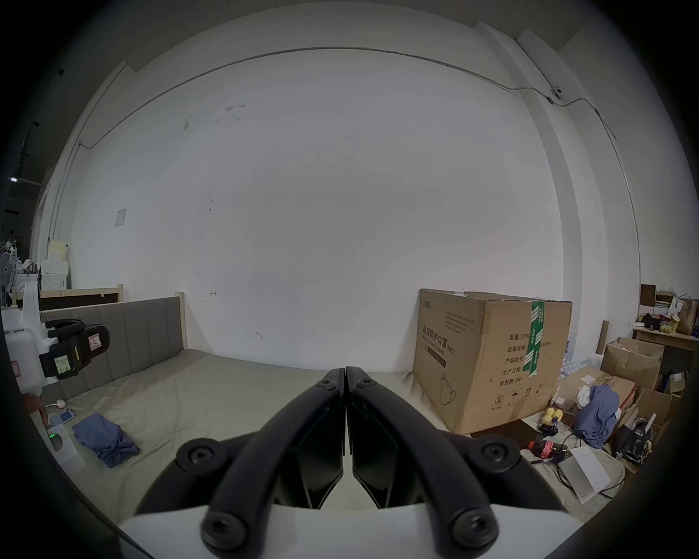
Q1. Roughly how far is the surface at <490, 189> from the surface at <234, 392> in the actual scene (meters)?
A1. ~1.906 m

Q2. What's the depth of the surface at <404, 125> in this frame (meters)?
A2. ~1.122 m

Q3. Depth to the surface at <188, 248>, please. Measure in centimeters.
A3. ~110.3 cm

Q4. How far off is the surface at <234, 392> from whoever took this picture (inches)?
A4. ~29.0 in

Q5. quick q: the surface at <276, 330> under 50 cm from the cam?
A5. no

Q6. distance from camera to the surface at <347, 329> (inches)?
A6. ~44.5 in

